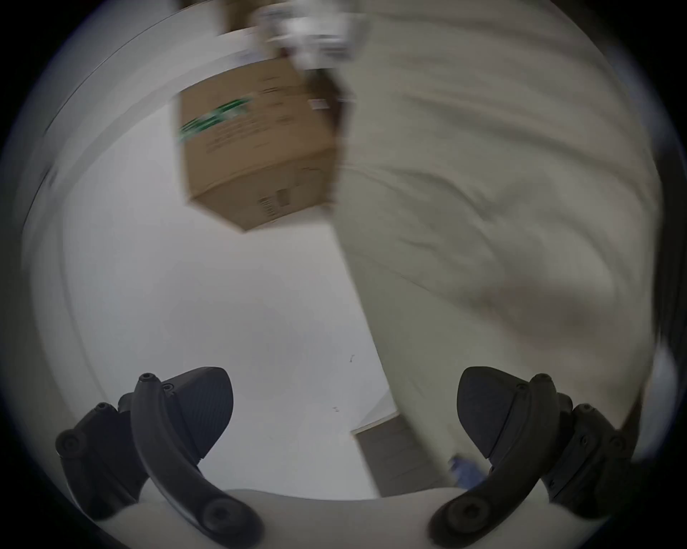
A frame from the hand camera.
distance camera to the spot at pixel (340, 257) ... 45.5 inches
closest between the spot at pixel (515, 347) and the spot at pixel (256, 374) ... the spot at pixel (515, 347)
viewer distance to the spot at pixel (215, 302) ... 40.1 inches
